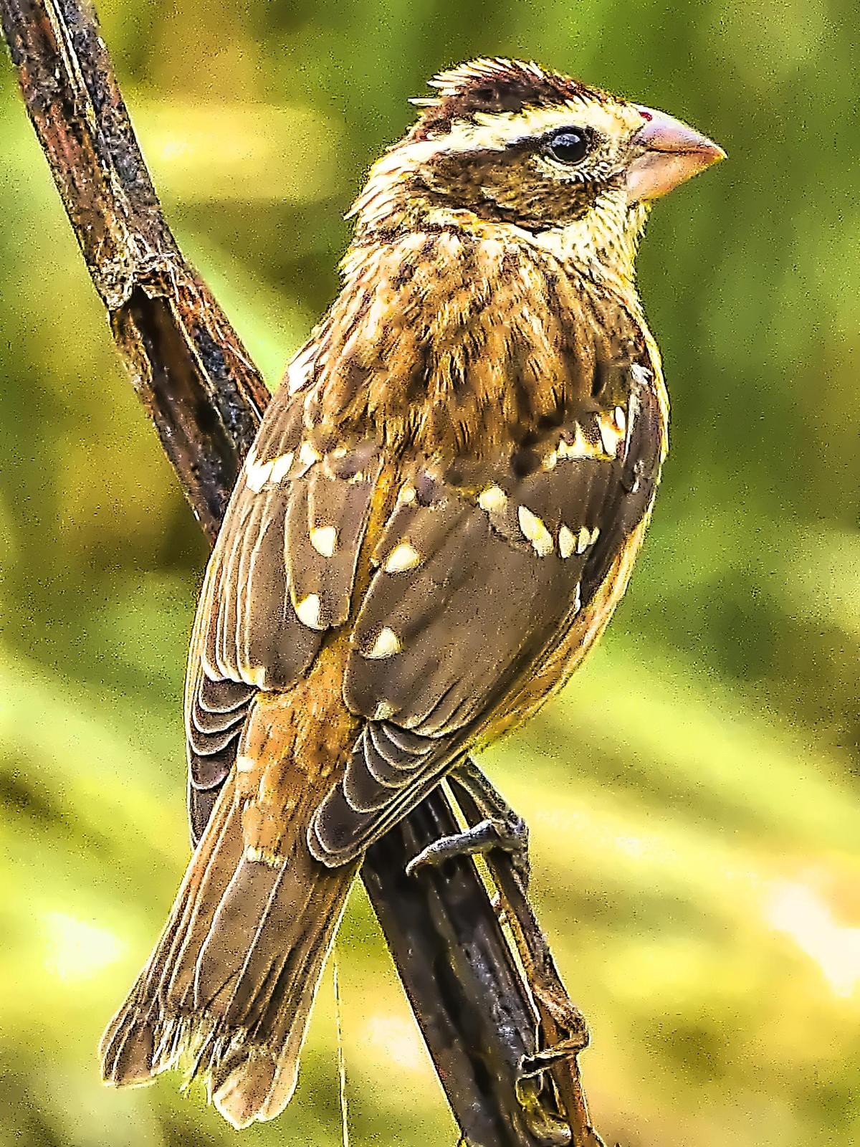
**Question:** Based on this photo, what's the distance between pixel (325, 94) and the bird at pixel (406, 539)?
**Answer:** 172mm

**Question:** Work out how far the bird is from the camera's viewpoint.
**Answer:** 319mm

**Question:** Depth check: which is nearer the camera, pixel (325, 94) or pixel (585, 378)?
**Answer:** pixel (585, 378)

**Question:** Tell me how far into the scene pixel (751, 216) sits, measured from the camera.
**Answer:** 461mm

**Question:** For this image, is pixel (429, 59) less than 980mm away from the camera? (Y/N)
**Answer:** Y

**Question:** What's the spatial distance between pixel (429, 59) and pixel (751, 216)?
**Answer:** 77mm

